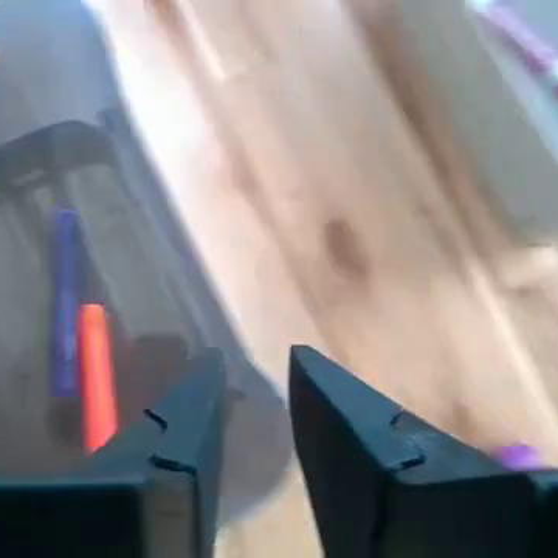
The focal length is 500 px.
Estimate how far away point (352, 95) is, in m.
0.27
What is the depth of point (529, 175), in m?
0.24
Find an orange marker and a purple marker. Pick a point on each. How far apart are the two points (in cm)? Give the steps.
Orange marker: at (92, 324), depth ≈ 22.9 cm
Purple marker: at (68, 222), depth ≈ 24.3 cm
Difference across the image ≈ 5.0 cm
Depth difference = 24.3 - 22.9 = 1.4 cm
Total distance = √(difference across the image² + depth difference²) = √(5.0² + 1.4²) = 5.2 cm
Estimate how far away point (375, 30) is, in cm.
27.9
